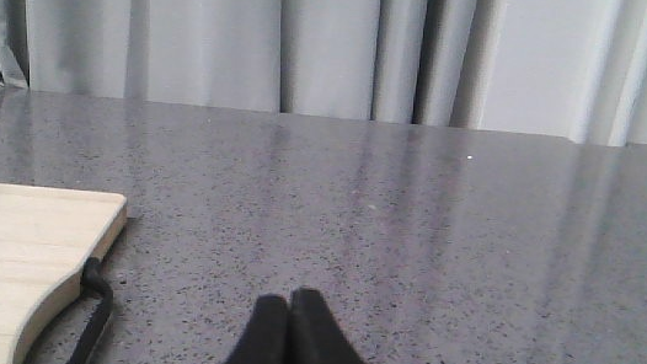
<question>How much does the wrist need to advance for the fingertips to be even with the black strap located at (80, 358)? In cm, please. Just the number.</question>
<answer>10.9</answer>
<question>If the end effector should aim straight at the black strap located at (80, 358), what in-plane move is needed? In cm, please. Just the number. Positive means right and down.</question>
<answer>[-8.7, 8.8]</answer>
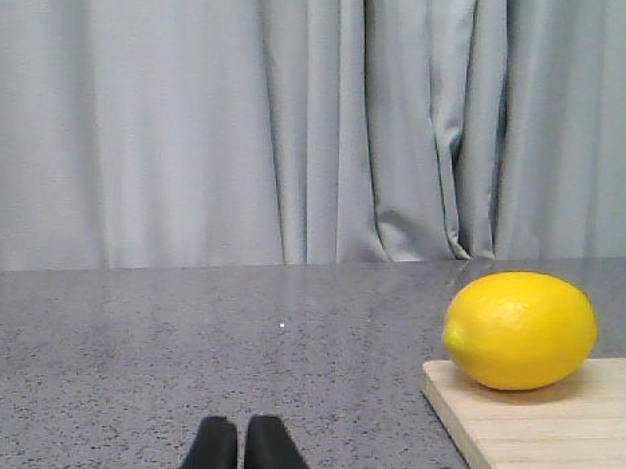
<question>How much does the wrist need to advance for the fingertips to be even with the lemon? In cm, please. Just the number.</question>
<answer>21.2</answer>
